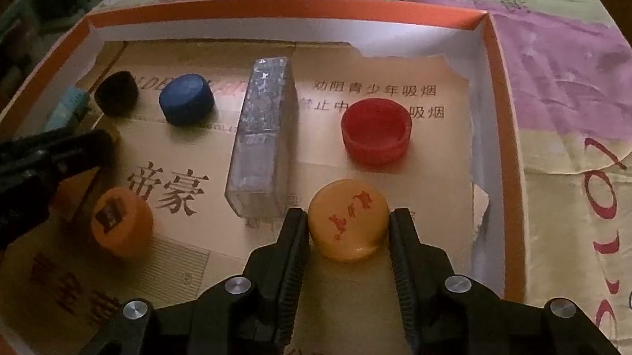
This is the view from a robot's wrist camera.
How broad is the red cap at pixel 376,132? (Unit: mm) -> 29 mm.
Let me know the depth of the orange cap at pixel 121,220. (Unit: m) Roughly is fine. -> 0.12 m.
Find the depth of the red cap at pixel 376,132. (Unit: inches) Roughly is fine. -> 6 in.
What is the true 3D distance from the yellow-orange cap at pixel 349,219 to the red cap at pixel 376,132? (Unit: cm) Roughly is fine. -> 4 cm.
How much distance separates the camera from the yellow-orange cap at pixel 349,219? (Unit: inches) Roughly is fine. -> 5 in.
